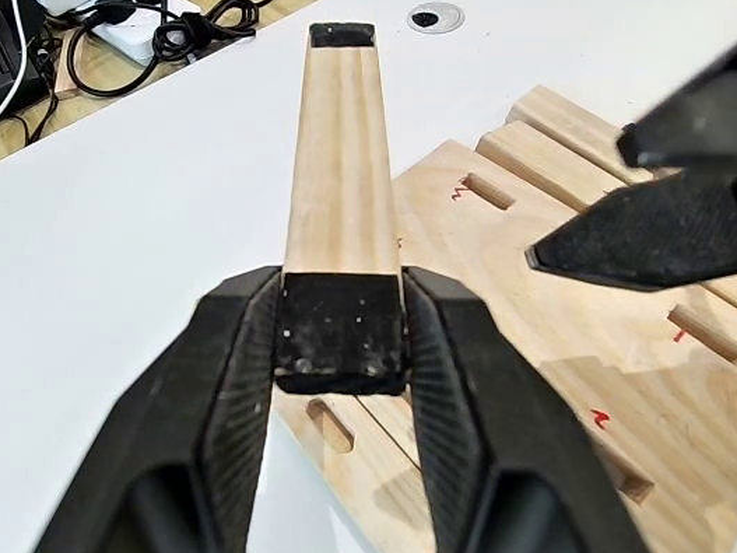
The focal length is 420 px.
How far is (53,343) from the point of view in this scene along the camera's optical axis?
10.22 inches

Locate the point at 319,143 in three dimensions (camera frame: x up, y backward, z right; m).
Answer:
(0.042, -0.132, -0.016)

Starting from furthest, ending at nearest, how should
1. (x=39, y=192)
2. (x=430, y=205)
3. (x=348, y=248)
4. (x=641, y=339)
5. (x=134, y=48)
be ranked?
1. (x=134, y=48)
2. (x=39, y=192)
3. (x=430, y=205)
4. (x=641, y=339)
5. (x=348, y=248)

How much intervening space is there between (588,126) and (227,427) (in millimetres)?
332

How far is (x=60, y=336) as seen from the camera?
26.2 cm

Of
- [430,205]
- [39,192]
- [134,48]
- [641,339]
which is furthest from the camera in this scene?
[134,48]

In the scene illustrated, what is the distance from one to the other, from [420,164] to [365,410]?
170 mm

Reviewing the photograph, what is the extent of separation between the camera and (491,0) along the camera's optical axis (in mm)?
446

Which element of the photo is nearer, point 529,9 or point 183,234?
point 183,234

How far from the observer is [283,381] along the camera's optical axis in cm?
8.9

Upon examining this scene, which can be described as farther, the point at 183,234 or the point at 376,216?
the point at 183,234

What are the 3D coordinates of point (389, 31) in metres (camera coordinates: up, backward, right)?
(0.248, -0.426, 0.021)

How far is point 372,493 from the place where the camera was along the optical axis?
0.634ft

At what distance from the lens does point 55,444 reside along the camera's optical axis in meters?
0.228

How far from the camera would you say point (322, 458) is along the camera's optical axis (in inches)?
7.93

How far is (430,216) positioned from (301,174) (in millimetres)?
158

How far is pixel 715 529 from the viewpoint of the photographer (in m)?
0.183

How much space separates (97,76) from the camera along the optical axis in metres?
0.422

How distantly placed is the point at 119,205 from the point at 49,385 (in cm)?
14.2

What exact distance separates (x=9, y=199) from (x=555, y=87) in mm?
463

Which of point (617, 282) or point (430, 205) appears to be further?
point (430, 205)

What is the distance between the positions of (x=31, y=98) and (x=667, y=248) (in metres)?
0.537

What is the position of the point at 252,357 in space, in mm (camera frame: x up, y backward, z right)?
(-14, -75, -21)
